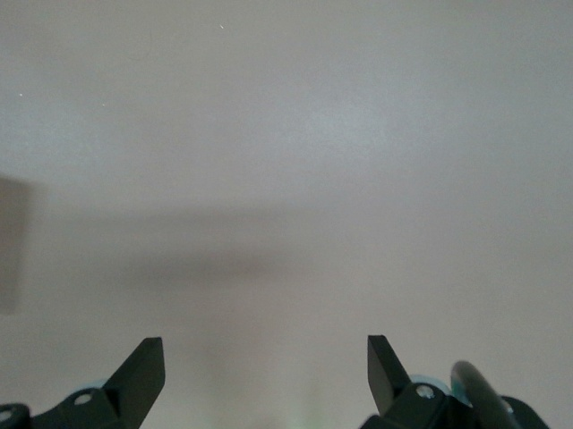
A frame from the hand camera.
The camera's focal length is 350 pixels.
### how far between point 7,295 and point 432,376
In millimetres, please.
approx. 828mm

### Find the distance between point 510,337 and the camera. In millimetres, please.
approx. 651mm

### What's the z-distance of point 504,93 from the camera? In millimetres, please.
approx. 588mm

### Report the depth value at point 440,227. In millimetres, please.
approx. 623mm

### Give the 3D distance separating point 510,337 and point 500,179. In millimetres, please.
approx. 303mm

